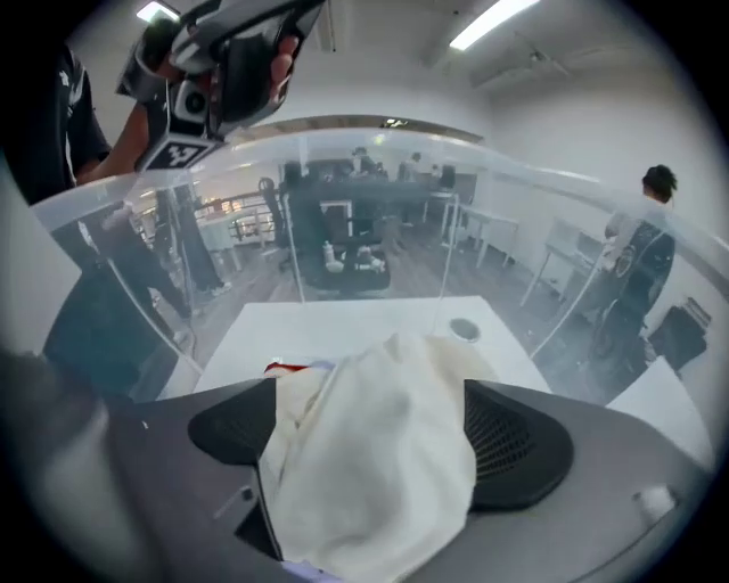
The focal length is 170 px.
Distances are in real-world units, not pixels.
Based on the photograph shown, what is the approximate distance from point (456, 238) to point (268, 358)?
2.740 feet

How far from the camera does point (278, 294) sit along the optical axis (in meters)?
0.713

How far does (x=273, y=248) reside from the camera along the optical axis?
634 millimetres

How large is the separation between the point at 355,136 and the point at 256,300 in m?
0.770

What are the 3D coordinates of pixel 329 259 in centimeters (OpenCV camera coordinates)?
(-13.9, -14.3, 67.6)

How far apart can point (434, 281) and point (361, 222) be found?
16.43 inches

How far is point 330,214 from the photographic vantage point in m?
0.593

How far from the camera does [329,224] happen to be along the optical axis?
611 millimetres

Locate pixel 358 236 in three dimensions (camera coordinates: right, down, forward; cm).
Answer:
(-2.4, -22.4, 64.1)

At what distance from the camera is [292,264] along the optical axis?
673mm

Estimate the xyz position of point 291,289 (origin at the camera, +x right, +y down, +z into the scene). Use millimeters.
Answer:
(-319, -20, 715)

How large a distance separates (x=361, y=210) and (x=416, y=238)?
0.808 feet

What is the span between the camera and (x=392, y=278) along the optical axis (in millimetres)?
735

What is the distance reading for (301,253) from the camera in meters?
0.654

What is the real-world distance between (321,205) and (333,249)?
17.4 cm

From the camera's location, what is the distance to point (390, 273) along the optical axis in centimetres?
72.5

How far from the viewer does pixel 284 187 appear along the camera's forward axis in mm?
526
